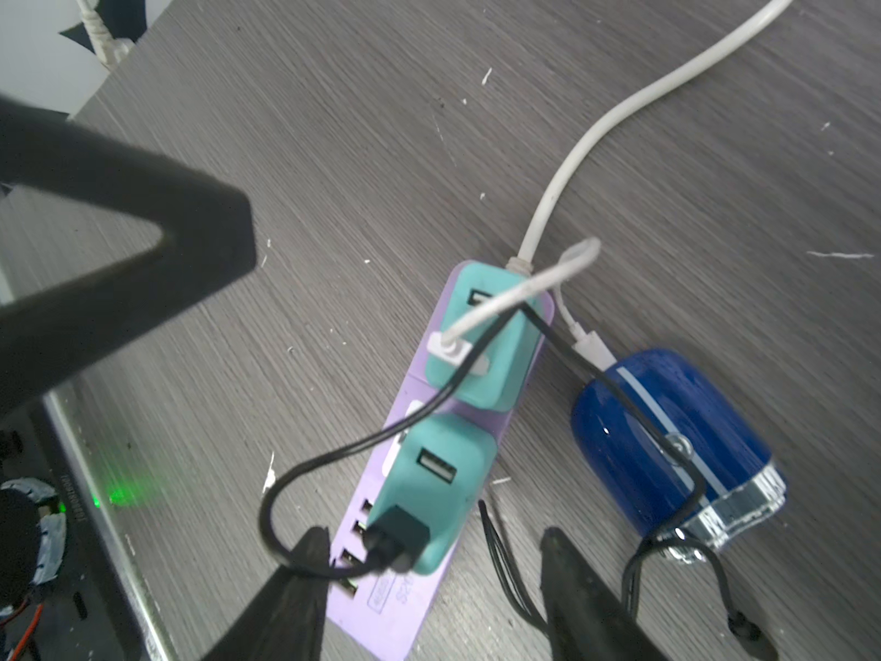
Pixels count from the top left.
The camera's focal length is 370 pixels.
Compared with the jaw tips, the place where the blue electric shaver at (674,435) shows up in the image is higher.
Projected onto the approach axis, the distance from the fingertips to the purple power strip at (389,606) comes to 0.018 meters.
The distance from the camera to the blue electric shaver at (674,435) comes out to 0.132 meters.
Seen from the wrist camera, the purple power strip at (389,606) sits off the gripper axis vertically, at 0.059 meters down.
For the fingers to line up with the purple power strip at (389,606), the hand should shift 0.023 meters to the left.
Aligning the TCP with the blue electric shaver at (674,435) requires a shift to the right.
